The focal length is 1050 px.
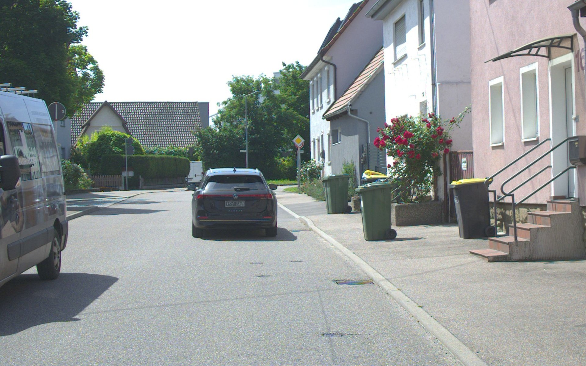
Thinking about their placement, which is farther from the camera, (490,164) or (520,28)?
(490,164)

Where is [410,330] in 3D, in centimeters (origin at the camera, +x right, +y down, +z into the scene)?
(112, 141, 980)

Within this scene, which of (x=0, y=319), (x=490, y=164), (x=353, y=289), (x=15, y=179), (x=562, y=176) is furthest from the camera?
(x=490, y=164)

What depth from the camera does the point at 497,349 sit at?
846 cm

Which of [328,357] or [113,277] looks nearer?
[328,357]

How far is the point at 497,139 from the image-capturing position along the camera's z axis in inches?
755

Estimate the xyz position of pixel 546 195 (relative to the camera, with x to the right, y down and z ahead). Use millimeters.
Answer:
(3970, 243, 16231)

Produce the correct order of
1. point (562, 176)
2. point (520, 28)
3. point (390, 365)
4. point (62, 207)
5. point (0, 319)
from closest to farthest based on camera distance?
1. point (390, 365)
2. point (0, 319)
3. point (62, 207)
4. point (562, 176)
5. point (520, 28)

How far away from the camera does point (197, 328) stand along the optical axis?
32.3 feet

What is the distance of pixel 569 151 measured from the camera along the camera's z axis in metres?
15.6

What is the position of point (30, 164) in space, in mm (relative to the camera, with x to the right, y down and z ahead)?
(-2797, -154, 11227)

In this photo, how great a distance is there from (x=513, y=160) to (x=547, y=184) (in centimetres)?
193

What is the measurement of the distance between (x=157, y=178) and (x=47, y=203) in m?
57.2

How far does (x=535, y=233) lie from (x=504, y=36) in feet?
16.5

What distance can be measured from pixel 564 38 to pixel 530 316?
5.79m

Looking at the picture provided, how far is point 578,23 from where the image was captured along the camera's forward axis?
48.8 feet

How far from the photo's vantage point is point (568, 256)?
573 inches

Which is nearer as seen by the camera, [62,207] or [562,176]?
[62,207]

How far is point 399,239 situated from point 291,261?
11.4ft

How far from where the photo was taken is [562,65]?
51.0ft

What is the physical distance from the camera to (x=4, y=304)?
10.5 meters

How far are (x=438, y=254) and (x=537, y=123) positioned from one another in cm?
277

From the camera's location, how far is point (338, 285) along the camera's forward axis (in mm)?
13343
